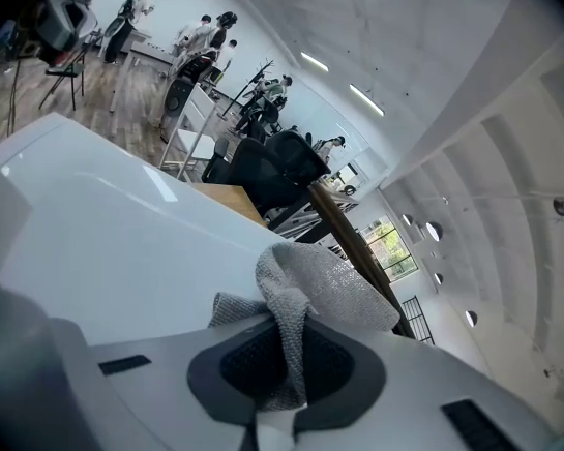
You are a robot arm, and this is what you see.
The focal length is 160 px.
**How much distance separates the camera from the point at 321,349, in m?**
Approximately 0.059 metres.

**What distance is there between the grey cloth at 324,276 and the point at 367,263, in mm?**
Approximately 570 millimetres.

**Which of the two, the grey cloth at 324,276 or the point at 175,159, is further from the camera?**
The point at 175,159.

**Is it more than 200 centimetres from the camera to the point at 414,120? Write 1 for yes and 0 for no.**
1

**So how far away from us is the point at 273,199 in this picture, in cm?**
Approximately 99.3 centimetres.

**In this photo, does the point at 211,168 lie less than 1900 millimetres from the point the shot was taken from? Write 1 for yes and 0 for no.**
1

